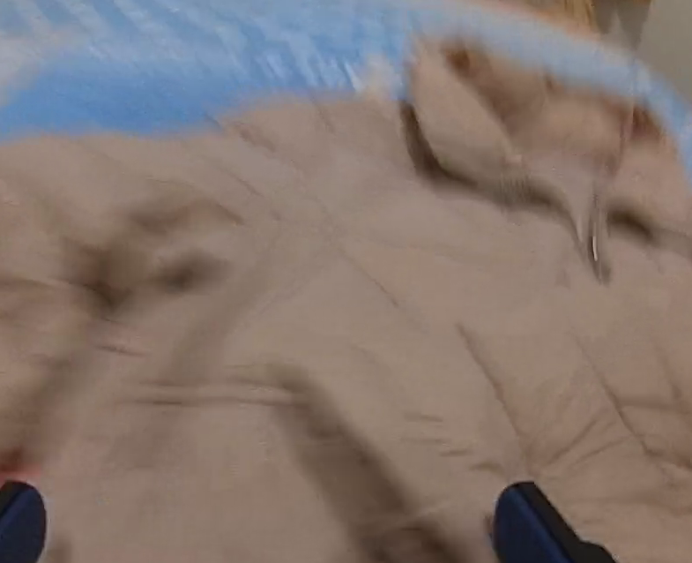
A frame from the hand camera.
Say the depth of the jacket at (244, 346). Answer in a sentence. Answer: The distance between the lens and the jacket at (244, 346) is 16.7 centimetres.
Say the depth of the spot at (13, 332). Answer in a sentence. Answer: The distance between the lens and the spot at (13, 332) is 15.8 centimetres.
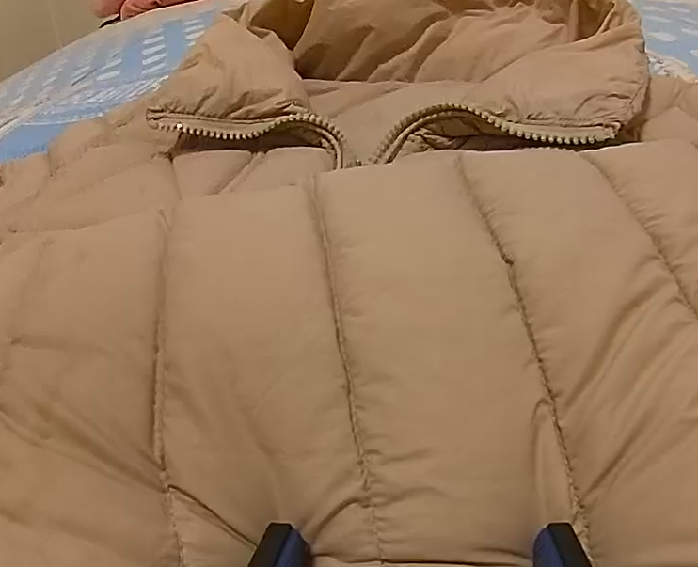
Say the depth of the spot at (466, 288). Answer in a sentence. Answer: The distance between the lens and the spot at (466, 288) is 13.7 centimetres.
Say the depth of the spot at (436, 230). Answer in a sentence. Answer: The distance between the lens and the spot at (436, 230) is 15.3 centimetres.
